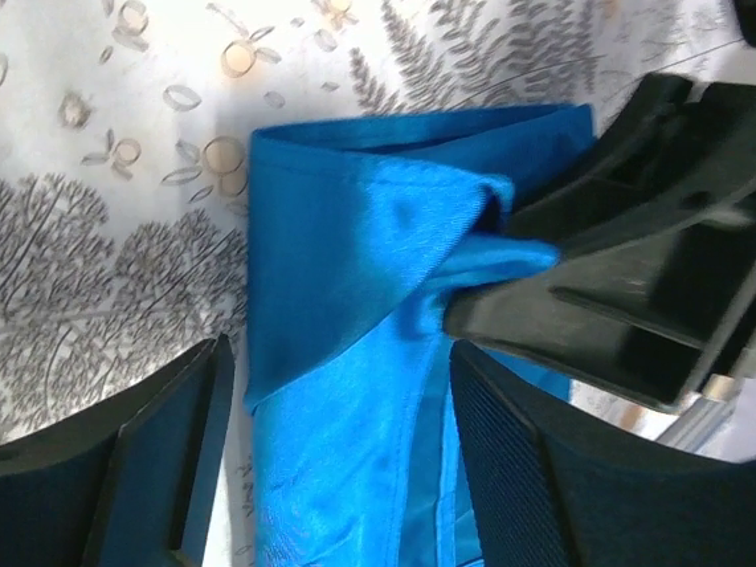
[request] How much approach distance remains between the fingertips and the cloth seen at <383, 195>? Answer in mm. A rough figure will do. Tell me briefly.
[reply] Roughly 19 mm ahead of the tips.
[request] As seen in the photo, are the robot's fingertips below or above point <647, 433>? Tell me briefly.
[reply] In the photo, the robot's fingertips are above point <647, 433>.
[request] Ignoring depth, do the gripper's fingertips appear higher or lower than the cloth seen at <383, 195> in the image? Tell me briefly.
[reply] In the image, the gripper's fingertips appear lower than the cloth seen at <383, 195>.
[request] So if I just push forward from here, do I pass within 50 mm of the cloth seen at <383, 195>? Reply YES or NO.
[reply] YES
